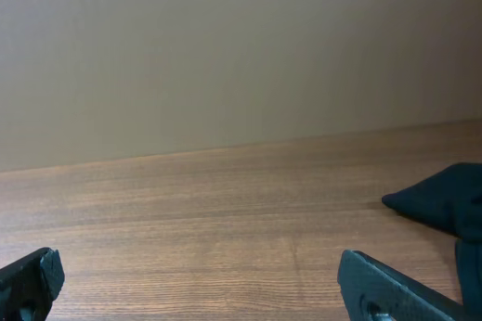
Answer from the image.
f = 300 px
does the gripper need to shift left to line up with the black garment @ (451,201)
No.

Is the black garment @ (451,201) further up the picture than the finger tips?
Yes.

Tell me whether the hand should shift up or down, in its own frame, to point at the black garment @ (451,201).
Down.

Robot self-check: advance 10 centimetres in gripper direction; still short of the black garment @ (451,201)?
Yes.

